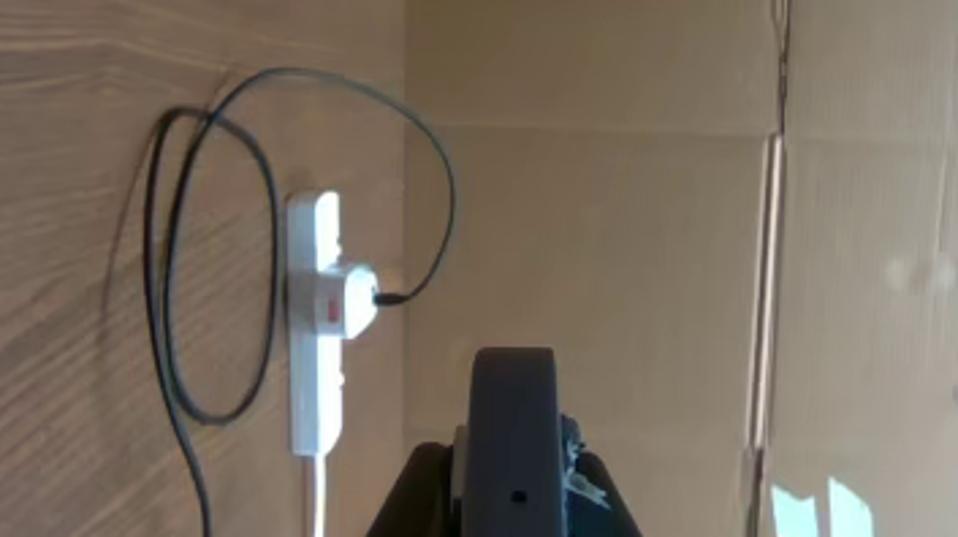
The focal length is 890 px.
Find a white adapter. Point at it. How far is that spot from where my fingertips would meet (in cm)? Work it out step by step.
Where the fingertips would meet: at (511, 490), depth ≈ 9.5 cm
White adapter: at (335, 288), depth ≈ 65.7 cm
Ahead = object depth − fingertip depth = 65.7 − 9.5 = 56.2 cm
Right of the fingertips ≈ -13.7 cm
Down from the fingertips ≈ 4.8 cm
Total distance = √(ahead² + right² + down²) = √(56.2² + (-13.7)² + 4.8²) = 58.0 cm
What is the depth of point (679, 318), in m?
1.058
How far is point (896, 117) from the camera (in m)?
1.008
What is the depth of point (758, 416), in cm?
106.5
